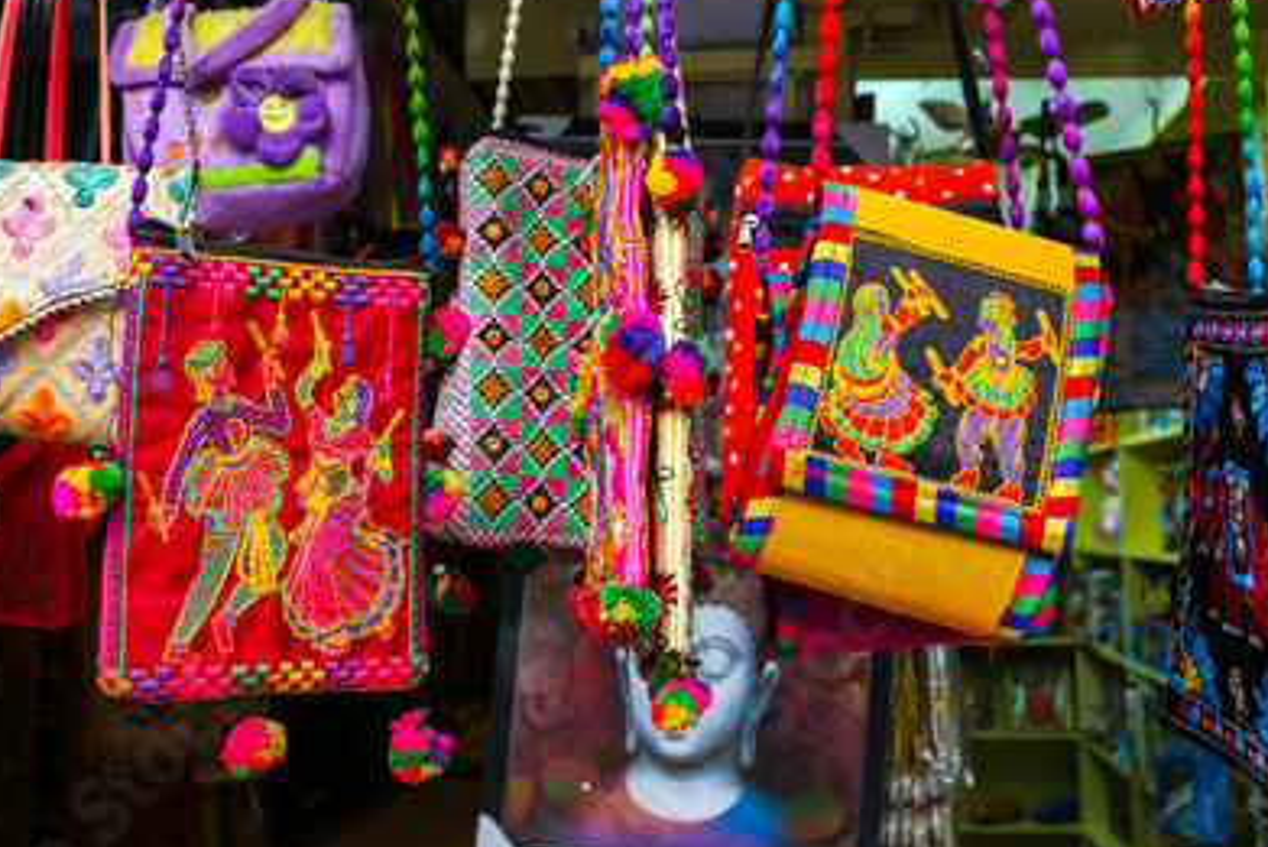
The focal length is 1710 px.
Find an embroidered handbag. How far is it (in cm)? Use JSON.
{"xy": [261, 465], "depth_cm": 90.8}
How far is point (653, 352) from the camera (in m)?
0.819
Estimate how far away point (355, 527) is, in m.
0.920
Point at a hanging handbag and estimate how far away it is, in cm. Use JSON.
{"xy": [520, 326], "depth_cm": 108.3}
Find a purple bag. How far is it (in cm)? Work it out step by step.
Pixel: (257, 108)
Endpoints: (121, 34), (361, 167)
Size in pixels = √((361 - 121)² + (167 - 34)²) = 274 px
Real size ≈ 16.3 cm
Depth = focal length · real size / size in pixels = 1710 · 16.3 / 274 = 101.7 cm
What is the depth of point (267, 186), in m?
1.003
